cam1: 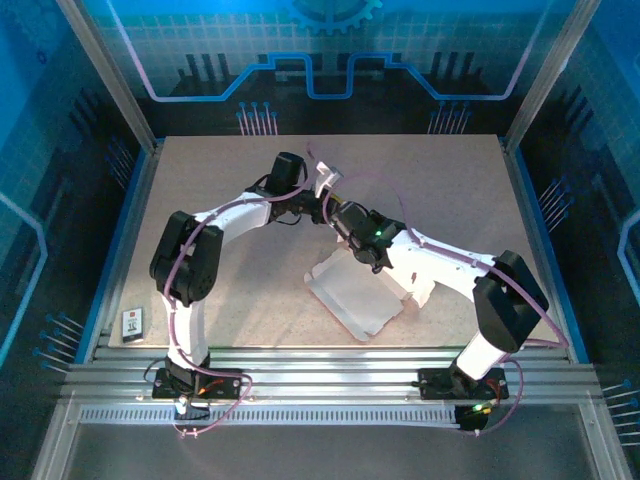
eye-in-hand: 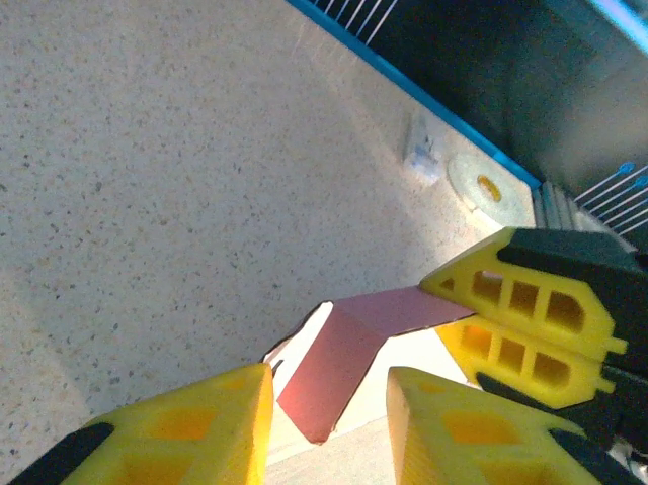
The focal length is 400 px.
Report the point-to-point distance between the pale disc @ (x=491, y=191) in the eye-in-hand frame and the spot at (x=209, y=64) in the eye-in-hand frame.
14.2 inches.

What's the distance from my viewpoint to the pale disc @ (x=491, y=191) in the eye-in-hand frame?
19.6 inches.

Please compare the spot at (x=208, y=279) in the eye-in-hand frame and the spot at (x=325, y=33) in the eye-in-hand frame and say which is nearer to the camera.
The spot at (x=208, y=279) in the eye-in-hand frame.

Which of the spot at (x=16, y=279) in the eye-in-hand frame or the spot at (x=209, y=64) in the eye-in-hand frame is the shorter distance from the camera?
The spot at (x=16, y=279) in the eye-in-hand frame.

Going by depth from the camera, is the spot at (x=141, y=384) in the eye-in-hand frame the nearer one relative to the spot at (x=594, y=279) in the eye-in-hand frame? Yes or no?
No.

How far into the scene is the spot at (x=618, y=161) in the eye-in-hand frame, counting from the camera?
23.3 inches.

